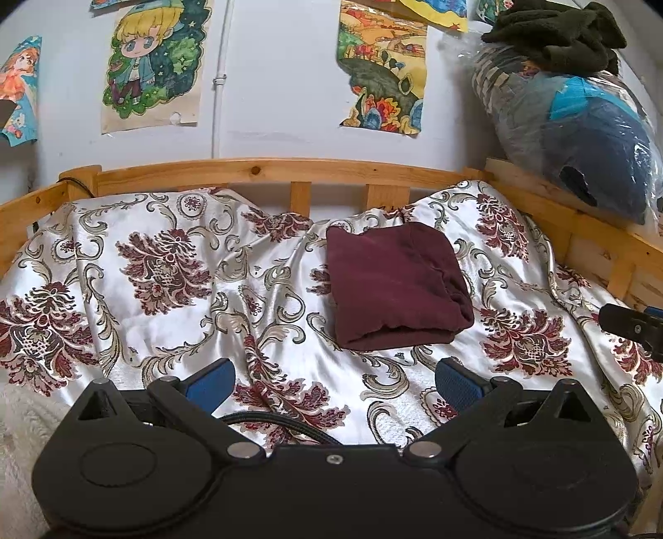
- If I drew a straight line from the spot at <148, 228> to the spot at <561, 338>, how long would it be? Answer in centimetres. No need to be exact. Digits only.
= 69
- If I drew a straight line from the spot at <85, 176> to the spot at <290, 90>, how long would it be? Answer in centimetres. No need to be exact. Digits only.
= 52
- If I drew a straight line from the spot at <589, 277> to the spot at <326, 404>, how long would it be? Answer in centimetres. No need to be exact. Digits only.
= 64
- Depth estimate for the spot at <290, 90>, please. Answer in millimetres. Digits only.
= 635
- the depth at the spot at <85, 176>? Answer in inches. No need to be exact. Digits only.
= 19
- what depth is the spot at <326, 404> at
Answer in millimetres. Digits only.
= 312
